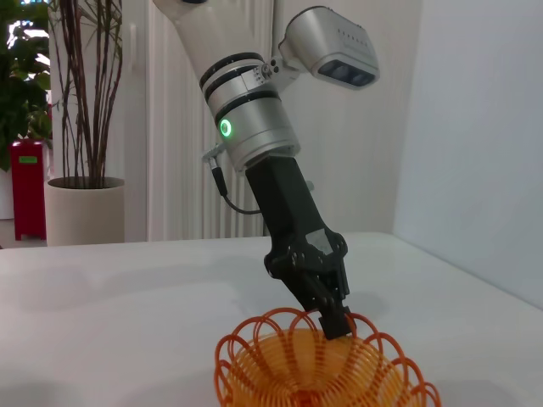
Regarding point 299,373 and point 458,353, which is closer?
point 299,373

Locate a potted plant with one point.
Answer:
(81, 195)

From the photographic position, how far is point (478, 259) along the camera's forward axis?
2.194ft

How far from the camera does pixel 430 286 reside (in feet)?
2.033

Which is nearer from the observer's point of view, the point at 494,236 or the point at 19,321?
the point at 19,321

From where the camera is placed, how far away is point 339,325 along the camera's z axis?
0.345 metres

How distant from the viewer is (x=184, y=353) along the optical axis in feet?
1.397

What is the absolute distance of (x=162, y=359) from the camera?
1.361 ft

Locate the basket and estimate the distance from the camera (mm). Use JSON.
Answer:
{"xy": [314, 369], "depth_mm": 355}

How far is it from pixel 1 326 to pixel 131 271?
16.6 cm

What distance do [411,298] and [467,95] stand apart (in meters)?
0.295

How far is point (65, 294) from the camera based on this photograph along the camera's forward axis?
52.9 cm

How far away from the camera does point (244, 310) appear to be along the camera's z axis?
51.2cm

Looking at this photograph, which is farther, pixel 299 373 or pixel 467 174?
pixel 467 174

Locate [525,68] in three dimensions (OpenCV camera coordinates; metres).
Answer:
(0.287, -0.158, 0.600)

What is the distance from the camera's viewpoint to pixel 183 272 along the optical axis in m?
0.608

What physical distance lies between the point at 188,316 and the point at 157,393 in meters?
0.126

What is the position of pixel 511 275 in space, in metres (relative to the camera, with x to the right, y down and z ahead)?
(0.280, 0.085, 0.620)

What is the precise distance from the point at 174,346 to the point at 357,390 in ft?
0.557
